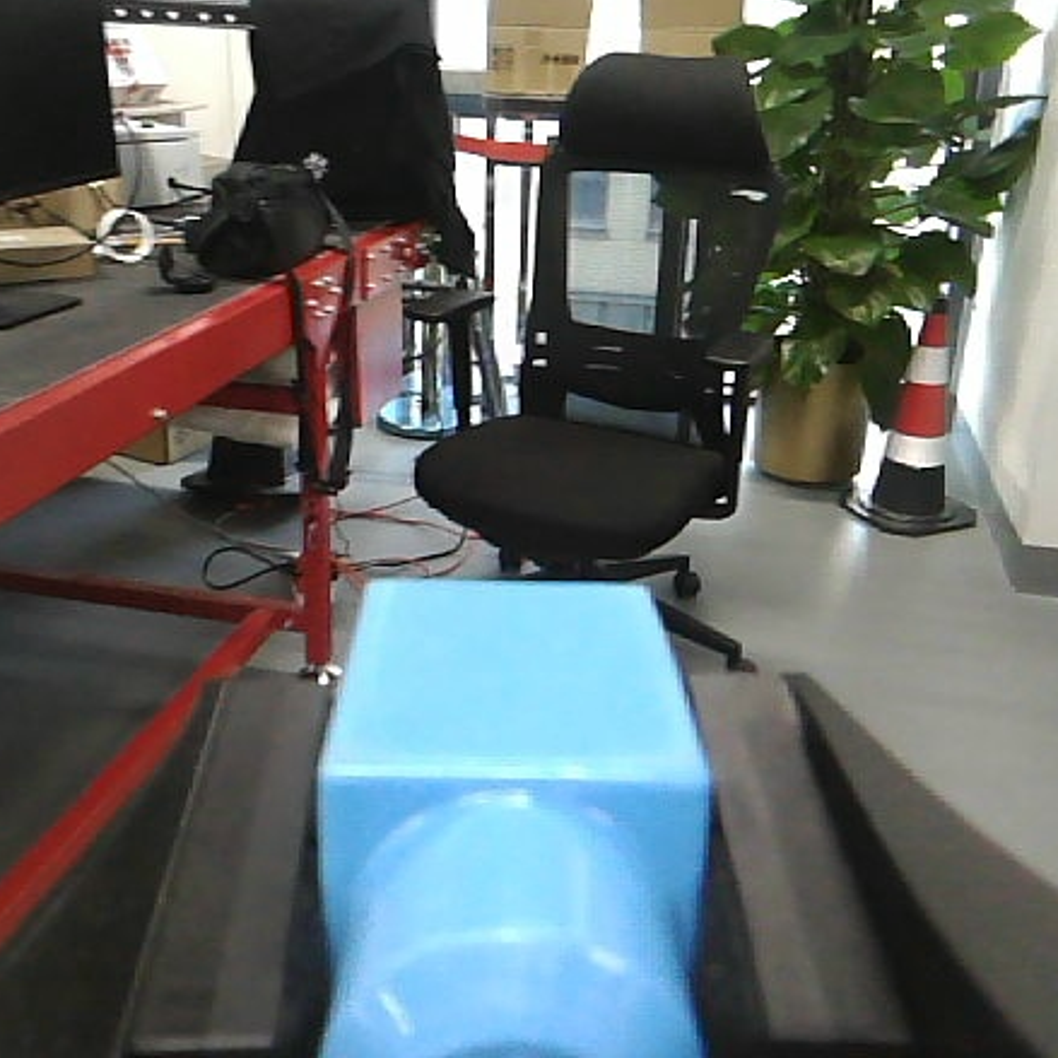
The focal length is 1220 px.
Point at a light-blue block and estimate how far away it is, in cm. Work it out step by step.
Pixel: (514, 724)
Edges: (319, 818), (709, 818)
Size in the image = 709 - 319 = 390 px
Physical size ≈ 2.7 cm
Distance = focal length * physical size / size in the image = 1220 * 2.7 / 390 = 8.4 cm
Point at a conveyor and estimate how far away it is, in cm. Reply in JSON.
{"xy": [22, 444], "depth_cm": 129.9}
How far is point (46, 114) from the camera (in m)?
1.699
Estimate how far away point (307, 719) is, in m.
0.096
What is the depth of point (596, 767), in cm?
8.6
